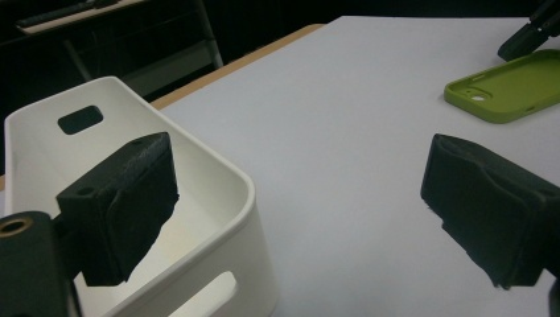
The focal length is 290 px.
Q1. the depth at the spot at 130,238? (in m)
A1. 0.072 metres.

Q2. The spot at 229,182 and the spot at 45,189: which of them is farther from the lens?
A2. The spot at 45,189.

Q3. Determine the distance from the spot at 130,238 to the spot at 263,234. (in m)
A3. 0.075 metres.

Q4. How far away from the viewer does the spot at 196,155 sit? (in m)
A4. 0.175 metres.

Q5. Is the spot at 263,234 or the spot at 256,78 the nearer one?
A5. The spot at 263,234.

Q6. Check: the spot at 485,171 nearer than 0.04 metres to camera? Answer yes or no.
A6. No.

